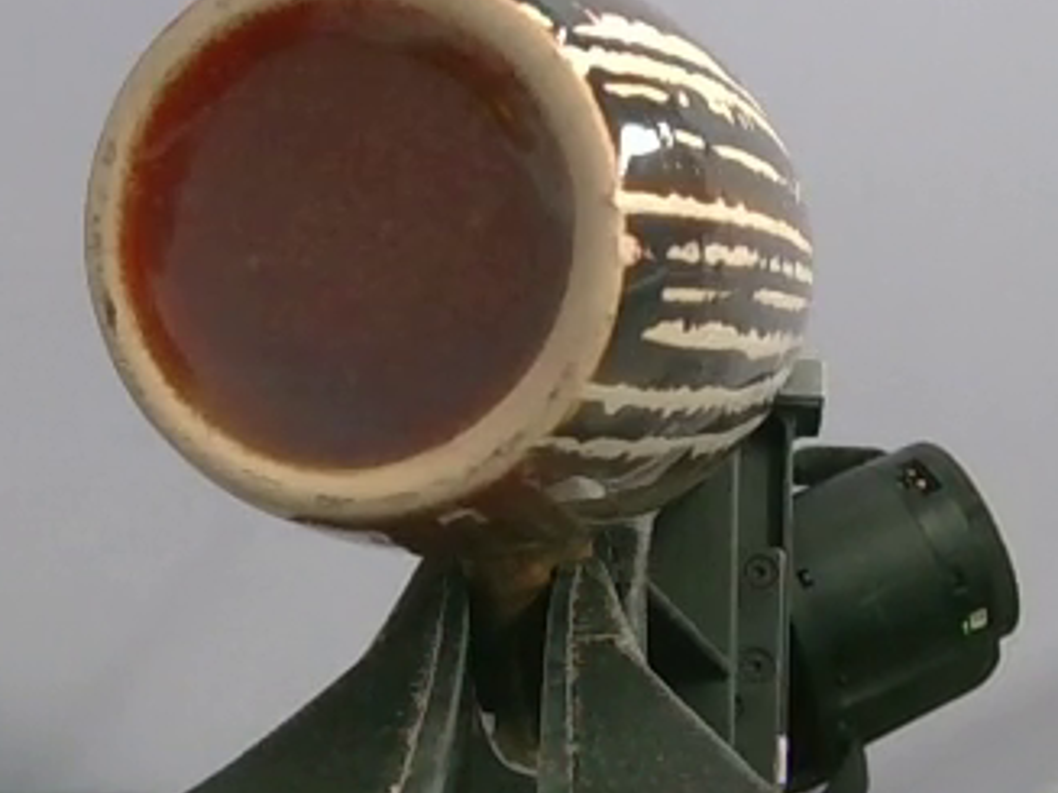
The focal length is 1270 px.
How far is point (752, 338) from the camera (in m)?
0.119
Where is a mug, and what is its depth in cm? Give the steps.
Location: (448, 234)
Edges: (98, 153), (800, 337)
Apparent size = sqrt((800 - 98)^2 + (337 - 153)^2) = 726 px
True size: about 6.8 cm
Distance = focal length * true size / apparent size = 1270 * 6.8 / 726 = 11.9 cm
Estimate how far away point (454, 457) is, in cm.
10.5
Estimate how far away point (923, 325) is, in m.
0.681
